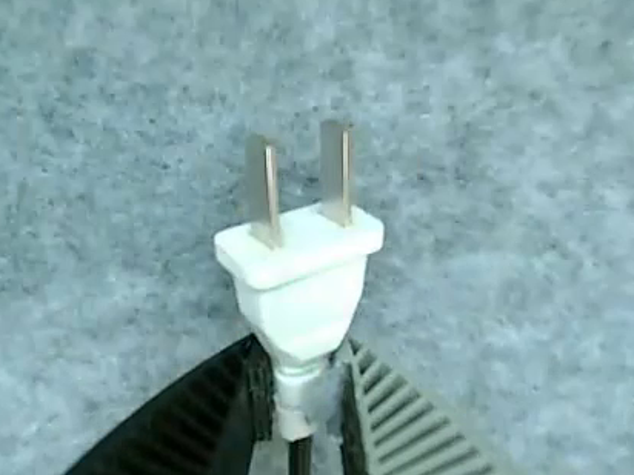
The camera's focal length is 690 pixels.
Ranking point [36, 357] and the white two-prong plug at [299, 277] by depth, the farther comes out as point [36, 357].
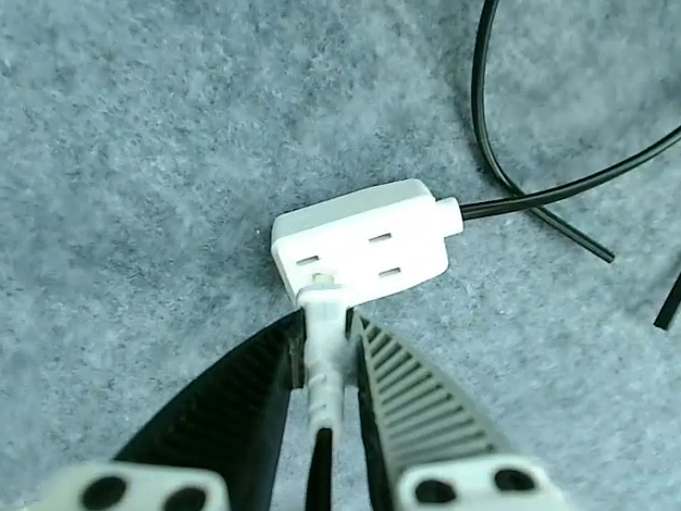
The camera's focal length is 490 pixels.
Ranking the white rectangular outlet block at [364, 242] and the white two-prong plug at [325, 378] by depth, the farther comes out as the white rectangular outlet block.
